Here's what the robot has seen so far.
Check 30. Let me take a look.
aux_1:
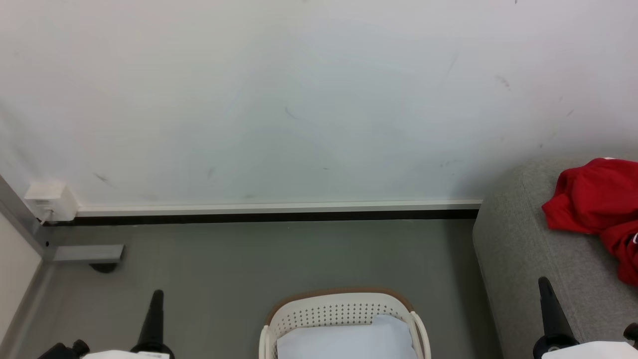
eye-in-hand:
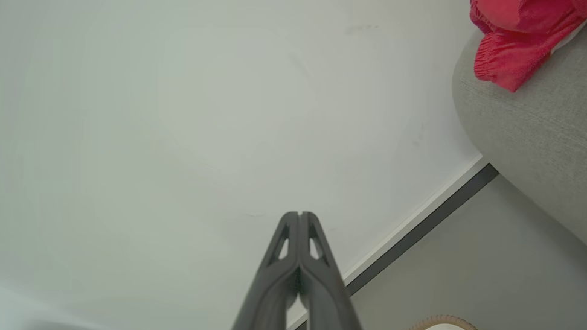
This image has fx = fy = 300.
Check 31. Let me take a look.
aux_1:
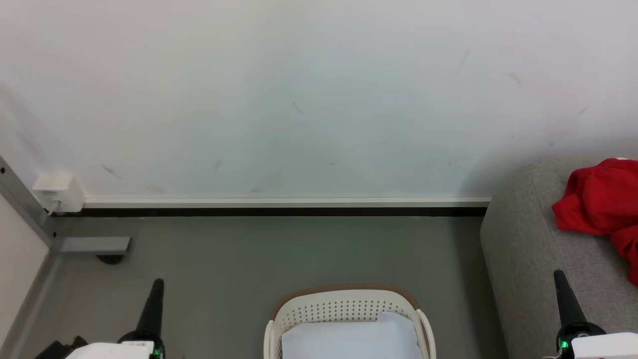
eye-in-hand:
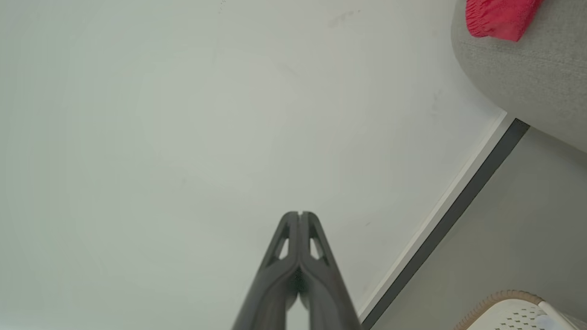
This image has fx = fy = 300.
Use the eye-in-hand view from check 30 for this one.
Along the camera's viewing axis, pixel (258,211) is 66 centimeters out.
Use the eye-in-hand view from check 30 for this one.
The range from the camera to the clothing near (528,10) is 23 centimeters.
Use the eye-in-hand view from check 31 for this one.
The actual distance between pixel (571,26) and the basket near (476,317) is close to 36 centimeters.
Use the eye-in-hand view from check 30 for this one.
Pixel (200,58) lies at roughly 53 centimeters from the camera.
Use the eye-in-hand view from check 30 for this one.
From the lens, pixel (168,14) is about 51 centimeters away.
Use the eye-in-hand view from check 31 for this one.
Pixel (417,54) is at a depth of 52 centimeters.
